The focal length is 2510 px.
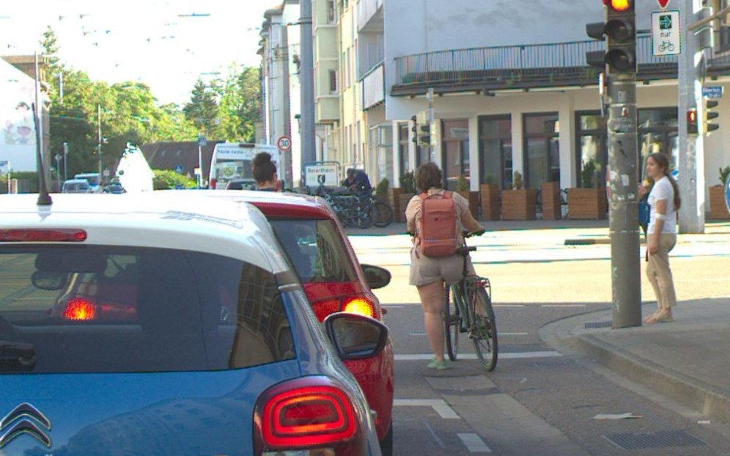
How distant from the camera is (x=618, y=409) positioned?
55.1 ft

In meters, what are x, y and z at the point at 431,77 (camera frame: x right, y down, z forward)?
(1.93, -4.35, 73.15)

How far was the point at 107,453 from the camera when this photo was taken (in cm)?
563

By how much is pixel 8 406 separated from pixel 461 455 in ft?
28.4

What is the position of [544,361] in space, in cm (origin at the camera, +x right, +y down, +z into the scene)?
(149, 110, 2091)

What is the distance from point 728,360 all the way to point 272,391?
12.9 meters

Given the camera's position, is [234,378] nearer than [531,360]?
Yes

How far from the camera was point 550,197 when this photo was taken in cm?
6749

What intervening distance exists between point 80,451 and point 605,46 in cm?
6916

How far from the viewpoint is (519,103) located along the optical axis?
7300 centimetres

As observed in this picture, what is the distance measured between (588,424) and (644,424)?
1.85ft

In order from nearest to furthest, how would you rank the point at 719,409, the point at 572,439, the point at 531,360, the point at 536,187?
the point at 572,439
the point at 719,409
the point at 531,360
the point at 536,187

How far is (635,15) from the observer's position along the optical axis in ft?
243

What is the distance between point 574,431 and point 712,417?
36.7 inches

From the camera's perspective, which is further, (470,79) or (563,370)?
(470,79)

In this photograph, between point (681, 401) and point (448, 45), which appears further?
point (448, 45)

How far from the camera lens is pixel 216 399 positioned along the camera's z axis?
5.71 meters

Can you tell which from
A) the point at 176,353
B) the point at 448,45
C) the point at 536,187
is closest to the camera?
the point at 176,353

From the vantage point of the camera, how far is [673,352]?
19.5 metres

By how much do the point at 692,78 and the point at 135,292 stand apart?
5961 cm

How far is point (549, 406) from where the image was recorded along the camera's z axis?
17.2 meters

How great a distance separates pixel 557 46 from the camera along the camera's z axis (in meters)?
74.0

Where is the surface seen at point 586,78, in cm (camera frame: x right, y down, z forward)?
(588, -396, 6653)
